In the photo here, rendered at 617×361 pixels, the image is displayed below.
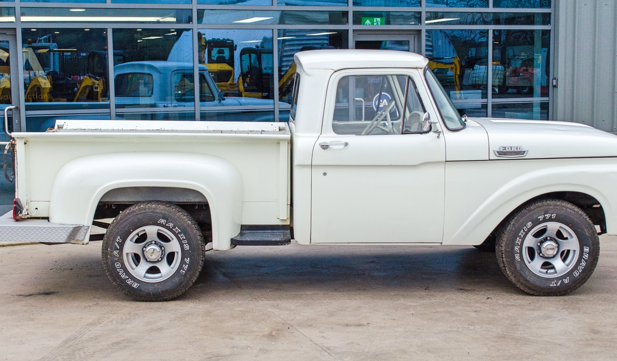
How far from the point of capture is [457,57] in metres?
11.0

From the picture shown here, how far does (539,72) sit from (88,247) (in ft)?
25.6

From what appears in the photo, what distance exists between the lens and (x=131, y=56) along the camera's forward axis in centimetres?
983

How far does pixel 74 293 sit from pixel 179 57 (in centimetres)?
502

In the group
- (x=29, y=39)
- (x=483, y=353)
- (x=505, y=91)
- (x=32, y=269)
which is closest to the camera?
(x=483, y=353)

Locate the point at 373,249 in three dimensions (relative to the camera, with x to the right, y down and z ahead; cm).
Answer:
(74, 78, 760)

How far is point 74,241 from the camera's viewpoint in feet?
17.8

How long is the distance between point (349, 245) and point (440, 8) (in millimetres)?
5033

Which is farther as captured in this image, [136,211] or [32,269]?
[32,269]

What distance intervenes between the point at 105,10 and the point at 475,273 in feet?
21.3

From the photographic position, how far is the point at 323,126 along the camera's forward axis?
17.9ft

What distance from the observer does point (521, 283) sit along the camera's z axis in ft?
18.1

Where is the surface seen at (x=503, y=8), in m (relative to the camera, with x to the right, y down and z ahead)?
(3.22, -2.82, 10.98)

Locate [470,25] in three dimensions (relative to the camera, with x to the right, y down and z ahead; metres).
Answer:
(2.66, -2.54, 10.94)

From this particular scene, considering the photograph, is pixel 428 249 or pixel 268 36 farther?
pixel 268 36

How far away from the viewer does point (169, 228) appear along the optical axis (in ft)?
17.7

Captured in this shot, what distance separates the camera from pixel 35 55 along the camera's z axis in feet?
31.2

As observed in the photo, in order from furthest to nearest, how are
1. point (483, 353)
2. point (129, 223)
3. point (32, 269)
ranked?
point (32, 269) → point (129, 223) → point (483, 353)

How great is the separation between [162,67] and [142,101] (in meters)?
0.59

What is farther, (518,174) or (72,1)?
(72,1)

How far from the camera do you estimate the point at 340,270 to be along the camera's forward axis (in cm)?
664

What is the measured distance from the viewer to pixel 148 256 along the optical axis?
542cm

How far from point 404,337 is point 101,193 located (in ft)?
8.53
